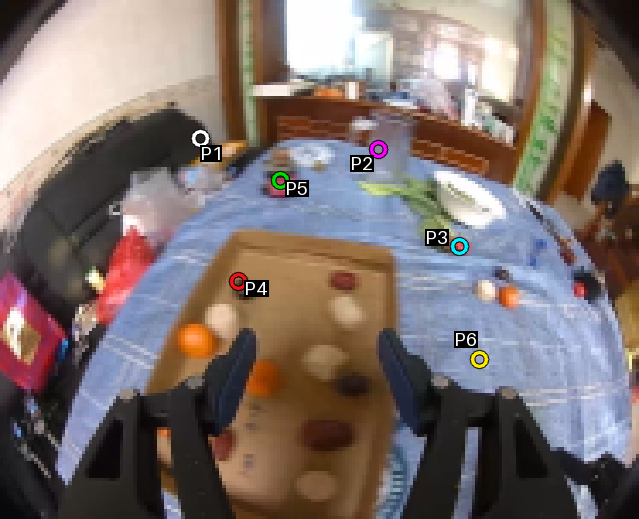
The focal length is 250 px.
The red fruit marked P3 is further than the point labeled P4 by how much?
51 mm
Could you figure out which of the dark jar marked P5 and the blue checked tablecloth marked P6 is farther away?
the dark jar
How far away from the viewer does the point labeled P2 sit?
400 mm
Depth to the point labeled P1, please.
1045 mm
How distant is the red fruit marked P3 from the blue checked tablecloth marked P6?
169 mm
